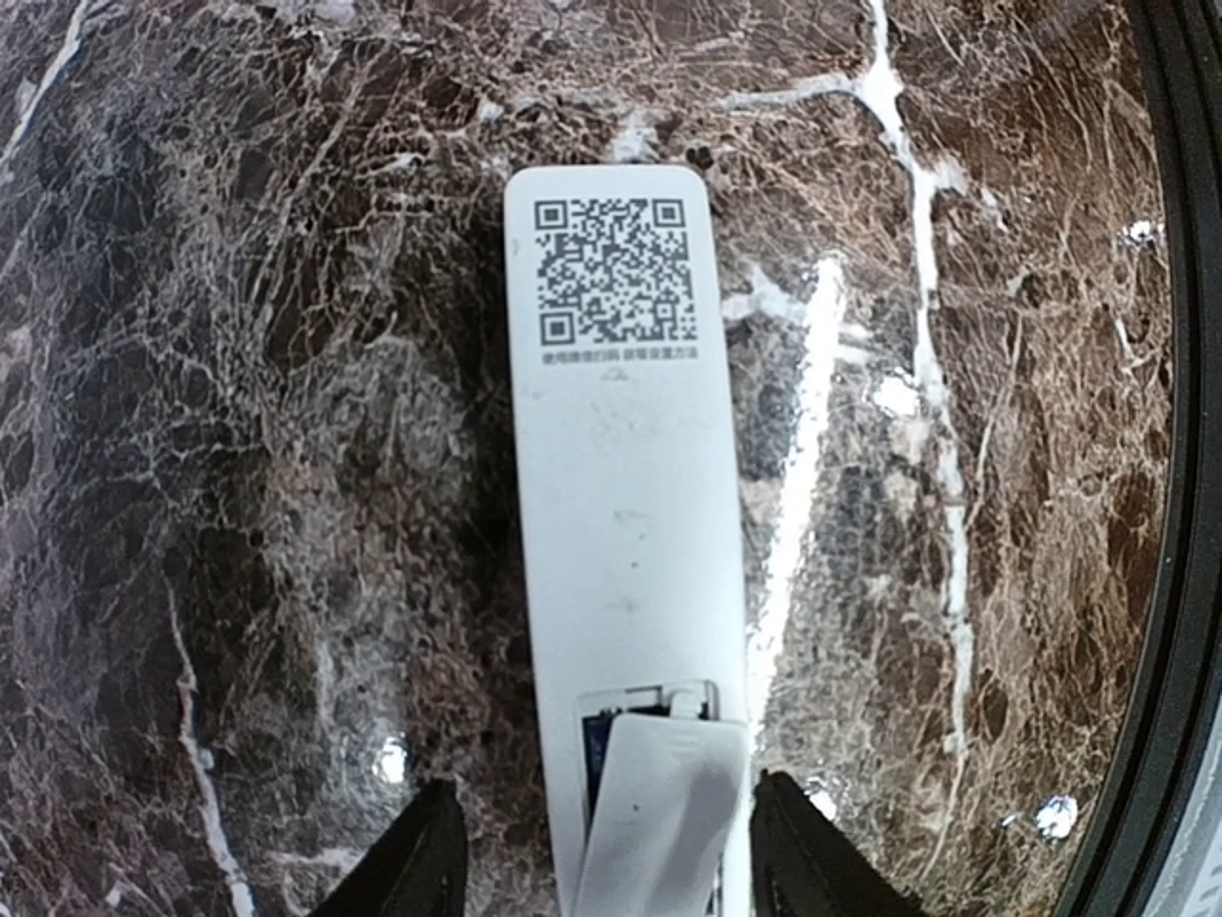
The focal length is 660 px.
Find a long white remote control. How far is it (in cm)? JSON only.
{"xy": [617, 339], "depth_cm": 10.2}
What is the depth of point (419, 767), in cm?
11.7
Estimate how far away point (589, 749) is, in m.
0.100
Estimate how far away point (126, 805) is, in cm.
11.0
